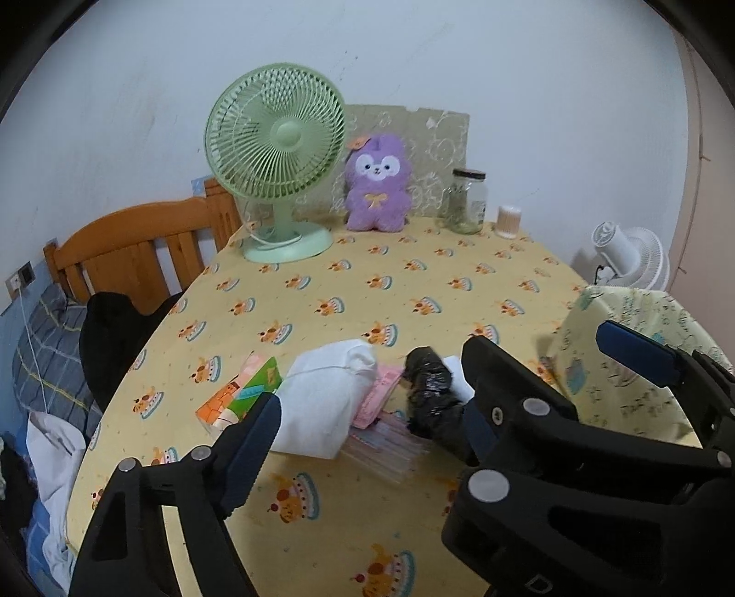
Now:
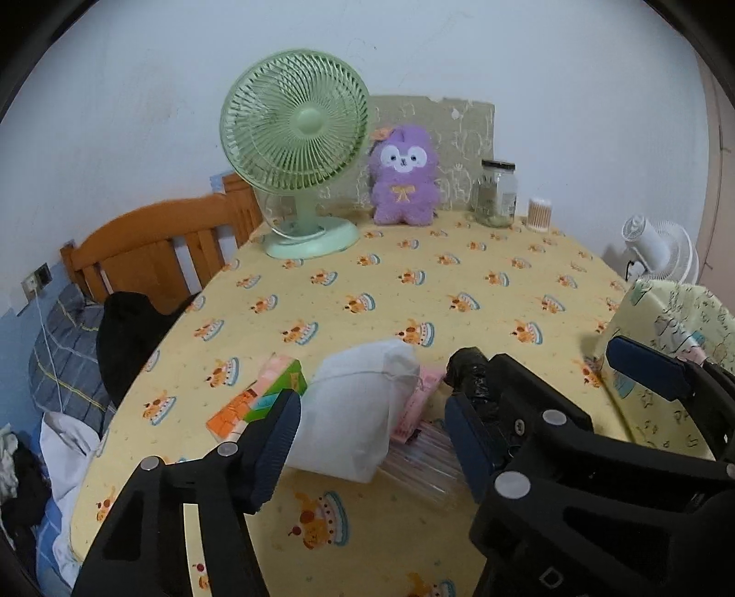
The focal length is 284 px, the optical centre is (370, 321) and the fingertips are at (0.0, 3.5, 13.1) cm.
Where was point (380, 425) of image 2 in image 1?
[341, 412]
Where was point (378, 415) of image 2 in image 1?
[341, 404]
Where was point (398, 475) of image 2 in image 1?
[361, 457]
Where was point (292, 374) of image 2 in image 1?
[269, 369]
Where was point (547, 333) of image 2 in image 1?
[504, 334]
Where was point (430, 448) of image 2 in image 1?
[389, 434]
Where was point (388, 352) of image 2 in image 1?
[350, 350]
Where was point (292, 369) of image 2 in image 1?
[269, 365]
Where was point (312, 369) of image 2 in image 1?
[286, 366]
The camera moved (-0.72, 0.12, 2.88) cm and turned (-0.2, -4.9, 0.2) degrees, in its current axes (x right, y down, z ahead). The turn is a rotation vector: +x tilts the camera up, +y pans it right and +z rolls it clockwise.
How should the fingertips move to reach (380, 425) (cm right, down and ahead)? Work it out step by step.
In image 1: (341, 412)
Lens distortion: too large to triangulate
Depth by eye ≈ 13.7 cm
Right of the camera ≈ 0.5 cm
Down from the camera ≈ 5.3 cm
From the fingertips = (right, down, depth) − fingertips = (0.5, 5.3, 13.7) − (0.0, 3.5, 13.1) = (0.5, 1.8, 0.6) cm
If I closed now, would that point be between the fingertips? no
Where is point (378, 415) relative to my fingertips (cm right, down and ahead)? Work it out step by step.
In image 1: (341, 404)
Lens distortion: too large to triangulate
Depth by eye ≈ 14.0 cm
Right of the camera ≈ 0.4 cm
Down from the camera ≈ 4.8 cm
From the fingertips = (right, down, depth) − fingertips = (0.4, 4.8, 14.0) − (0.0, 3.5, 13.1) = (0.4, 1.3, 0.9) cm
If I closed now, would that point be between the fingertips? maybe
